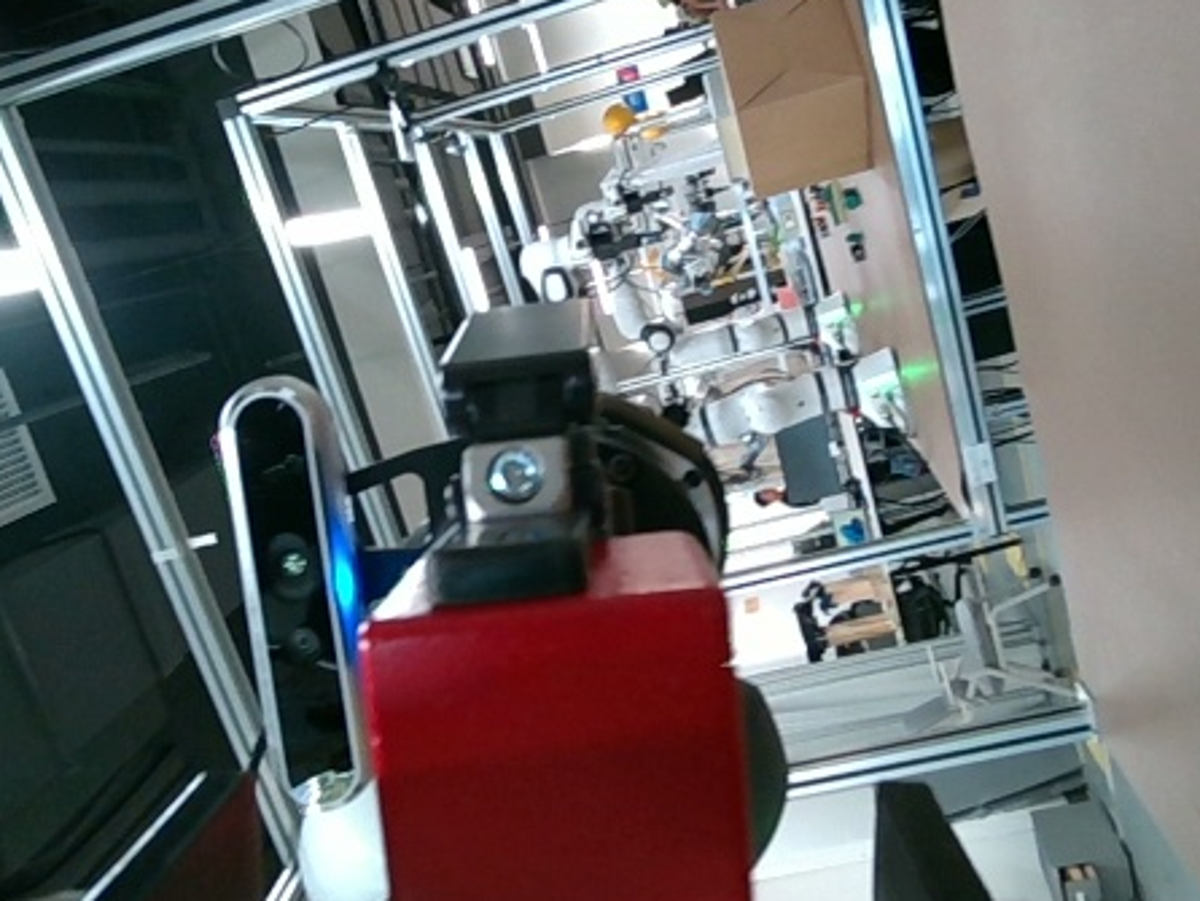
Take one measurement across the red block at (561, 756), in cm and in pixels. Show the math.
Physical span ≈ 5.2 cm
Edge pixels: (380, 779), (741, 735)
Apparent span = √((741 − 380)² + (779 − 735)²) = 364 px
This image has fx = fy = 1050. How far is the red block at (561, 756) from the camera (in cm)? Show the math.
Distance = focal length × physical span ÷ apparent span = 1050 × 5.2 ÷ 364 = 15.0 cm
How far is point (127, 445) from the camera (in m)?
1.353
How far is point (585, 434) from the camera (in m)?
0.180
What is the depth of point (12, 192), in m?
1.284
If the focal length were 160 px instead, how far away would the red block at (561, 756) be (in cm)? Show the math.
Distance = focal length × physical span ÷ apparent span = 160 × 5.2 ÷ 364 = 2.3 cm
